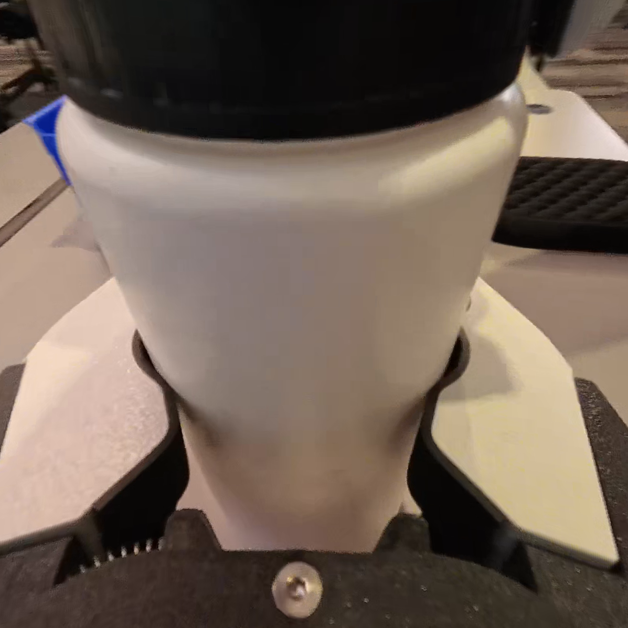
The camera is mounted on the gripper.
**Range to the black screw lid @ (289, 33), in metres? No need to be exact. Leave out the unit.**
0.04

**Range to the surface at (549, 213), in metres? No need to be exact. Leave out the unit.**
0.33

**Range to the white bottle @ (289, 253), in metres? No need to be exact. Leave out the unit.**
0.05

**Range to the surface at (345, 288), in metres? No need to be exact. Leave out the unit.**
0.05

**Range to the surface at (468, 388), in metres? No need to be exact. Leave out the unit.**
0.08

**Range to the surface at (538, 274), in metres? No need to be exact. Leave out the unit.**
0.31

